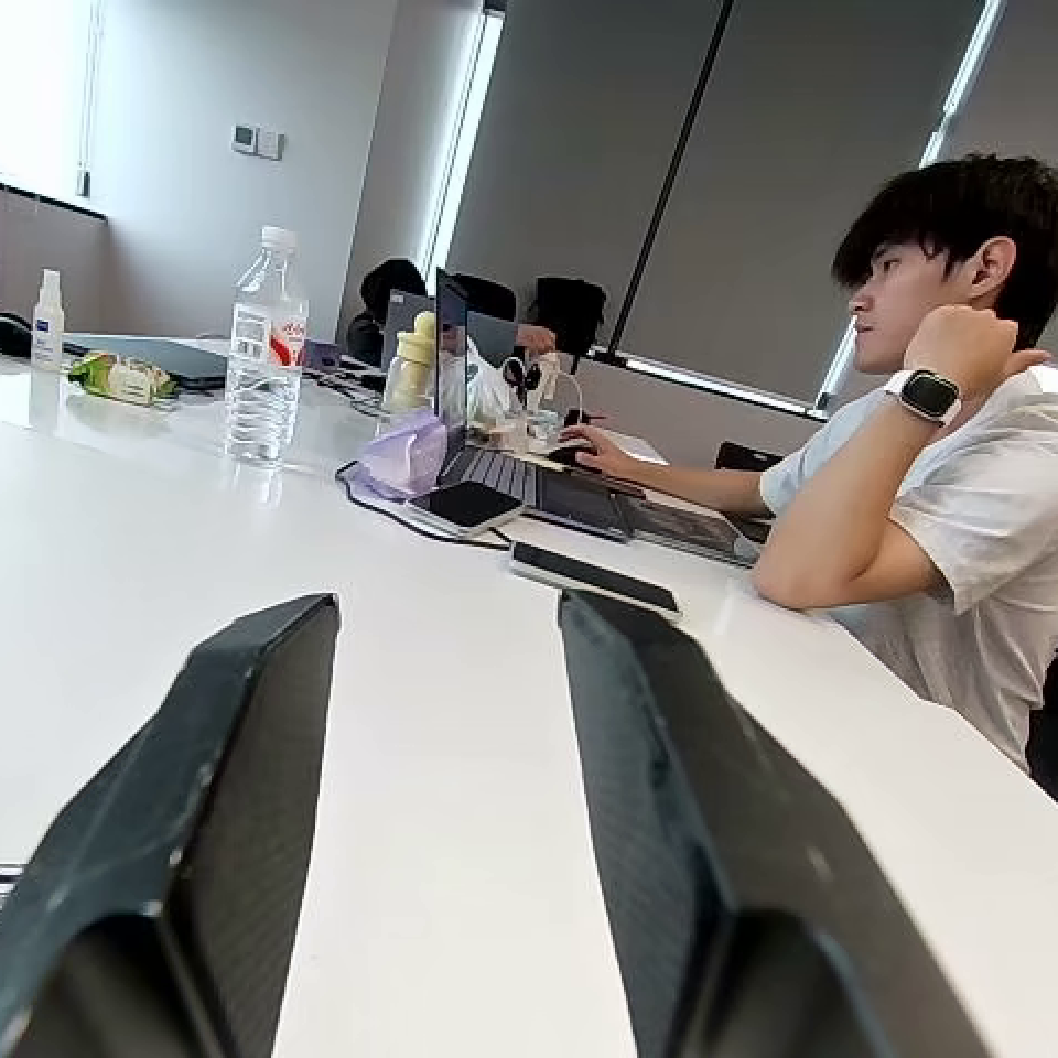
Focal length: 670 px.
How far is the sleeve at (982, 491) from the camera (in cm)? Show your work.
Actual size ≈ 13.0 cm
Endpoints: (955, 452), (1032, 562)
Size in the image = sqrt((1032 - 955)^2 + (562 - 452)^2) = 134 px
Distance = focal length * actual size / size in the image = 670 * 13.0 / 134 = 65.0 cm
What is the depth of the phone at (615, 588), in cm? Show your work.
Actual size ≈ 16.2 cm
Endpoints: (512, 556), (680, 608)
Size in the image = sqrt((680 - 512)^2 + (608 - 556)^2) = 176 px
Distance = focal length * actual size / size in the image = 670 * 16.2 / 176 = 61.7 cm
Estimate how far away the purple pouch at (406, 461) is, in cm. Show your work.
Actual size ≈ 10.0 cm
Endpoints: (371, 488), (445, 432)
Size in the image = sqrt((445 - 371)^2 + (488 - 432)^2) = 93 px
Distance = focal length * actual size / size in the image = 670 * 10.0 / 93 = 72.0 cm
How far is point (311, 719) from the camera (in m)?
0.089
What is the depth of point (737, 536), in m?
1.003
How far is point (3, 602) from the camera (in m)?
0.338
